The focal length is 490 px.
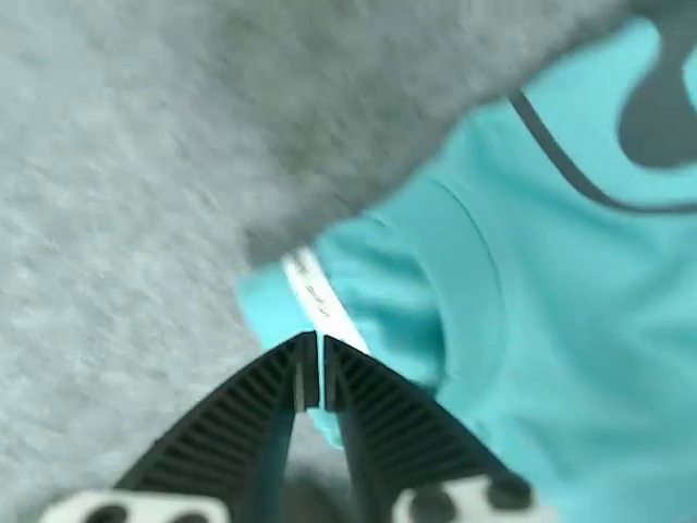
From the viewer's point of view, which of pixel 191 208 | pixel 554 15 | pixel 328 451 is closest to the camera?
pixel 554 15

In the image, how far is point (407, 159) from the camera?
164 millimetres

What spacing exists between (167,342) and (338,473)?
87mm

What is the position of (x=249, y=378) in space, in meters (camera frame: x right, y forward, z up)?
(-0.022, 0.111, -0.026)

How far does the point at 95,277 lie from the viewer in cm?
18.5

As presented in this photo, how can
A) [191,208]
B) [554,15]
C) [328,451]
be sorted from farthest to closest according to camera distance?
[328,451] → [191,208] → [554,15]

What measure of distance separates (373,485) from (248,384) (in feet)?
0.127

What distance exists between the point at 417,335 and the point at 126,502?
10.0cm

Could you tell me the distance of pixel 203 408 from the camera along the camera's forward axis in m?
0.100

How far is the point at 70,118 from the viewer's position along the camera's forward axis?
0.556 feet

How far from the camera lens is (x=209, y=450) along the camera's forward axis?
88 millimetres

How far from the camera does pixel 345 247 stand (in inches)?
6.28

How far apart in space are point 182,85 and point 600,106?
5.25 inches

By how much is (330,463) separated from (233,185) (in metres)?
0.118

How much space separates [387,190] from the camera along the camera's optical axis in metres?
0.167

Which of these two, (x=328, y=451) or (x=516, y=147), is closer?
(x=516, y=147)

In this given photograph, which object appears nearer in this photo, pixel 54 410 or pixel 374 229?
pixel 374 229

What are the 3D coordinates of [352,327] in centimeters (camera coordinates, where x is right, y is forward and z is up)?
(0.2, 15.5, -2.0)

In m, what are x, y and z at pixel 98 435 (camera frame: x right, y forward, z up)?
(-0.103, 0.205, -0.072)

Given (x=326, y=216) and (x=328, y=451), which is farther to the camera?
(x=328, y=451)

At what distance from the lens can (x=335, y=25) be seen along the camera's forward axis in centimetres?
15.5

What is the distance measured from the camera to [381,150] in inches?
6.45

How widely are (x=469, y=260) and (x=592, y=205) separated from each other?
41 millimetres
